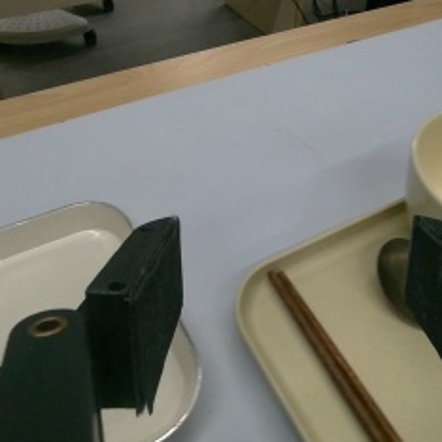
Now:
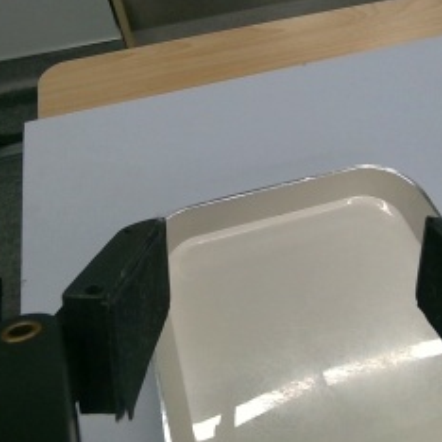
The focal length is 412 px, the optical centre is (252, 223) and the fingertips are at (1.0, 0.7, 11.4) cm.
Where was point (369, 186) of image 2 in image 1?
[90, 220]
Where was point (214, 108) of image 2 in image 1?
out of view
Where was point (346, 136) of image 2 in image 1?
[86, 180]
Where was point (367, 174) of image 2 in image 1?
[85, 210]
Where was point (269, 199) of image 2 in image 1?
out of view
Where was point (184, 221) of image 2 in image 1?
out of view
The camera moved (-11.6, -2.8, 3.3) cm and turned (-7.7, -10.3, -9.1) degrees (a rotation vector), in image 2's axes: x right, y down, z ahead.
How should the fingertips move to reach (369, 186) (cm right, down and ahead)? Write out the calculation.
Match in image 1: (90, 220)
Lens distortion: small
With the camera's turn undone = (90, 220) rotated by (7.7, 10.3, 9.1) degrees = (176, 147)
Parallax in x = 176 - 369 = -193 px
Pixels from centre = 176 - 252 = -76 px
Depth = (focal length × move right - pixels from centre × move ahead) / parallax = (412 × (-11.6) - (-76) × 3.3) / (-193) = (-4779.2 - (-250.8)) / (-193) = -4528.4 / (-193) = 23.5 cm
Right of the camera = (x - centre x) × depth / focal length = (369 - 252) × 23.5 / 412 = 6.7 cm
Down from the camera = (y - centre y) × depth / focal length = (186 - 223) × 23.5 / 412 = -2.1 cm
Offset = (right, down, depth) - fingertips = (6.7, -2.1, 23.5) - (1.0, 0.7, 11.4) = (5.7, -2.8, 12.1) cm
Between the fingers? no
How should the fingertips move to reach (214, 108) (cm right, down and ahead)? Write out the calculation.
Match in image 1: out of view, so can't triangulate
Depth ≈ 28.3 cm
Right of the camera = (x - centre x) × depth / focal length = (214 - 252) × 28.3 / 412 = -2.6 cm
Down from the camera = (y - centre y) × depth / focal length = (108 - 223) × 28.3 / 412 = -7.9 cm
Offset = (right, down, depth) - fingertips = (-2.6, -7.9, 28.3) - (1.0, 0.7, 11.4) = (-3.6, -8.6, 16.9) cm
Between the fingers? no
